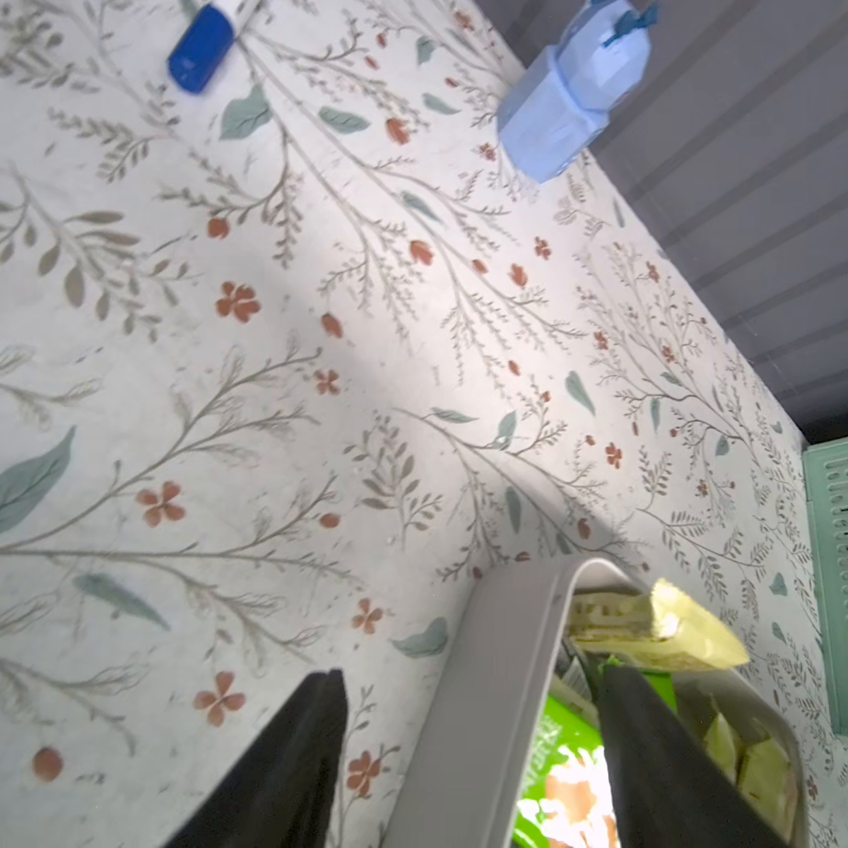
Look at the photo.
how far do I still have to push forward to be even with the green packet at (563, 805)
roughly 37mm
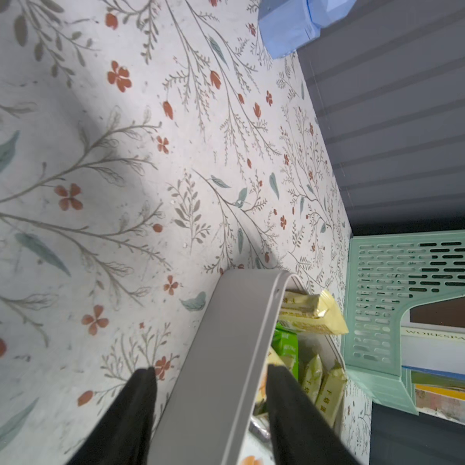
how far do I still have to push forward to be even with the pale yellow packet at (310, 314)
roughly 93mm
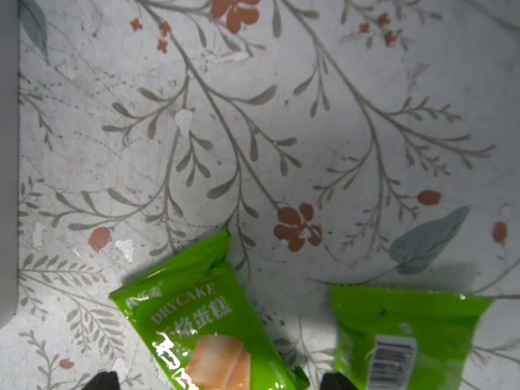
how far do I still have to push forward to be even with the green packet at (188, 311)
roughly 20mm
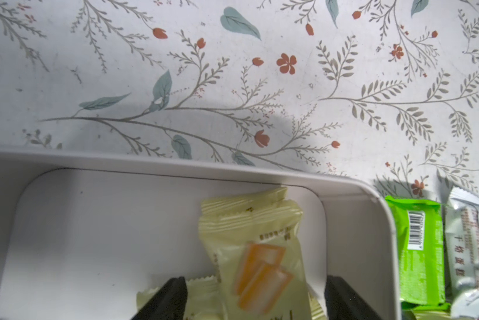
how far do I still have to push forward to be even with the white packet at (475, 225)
roughly 54mm
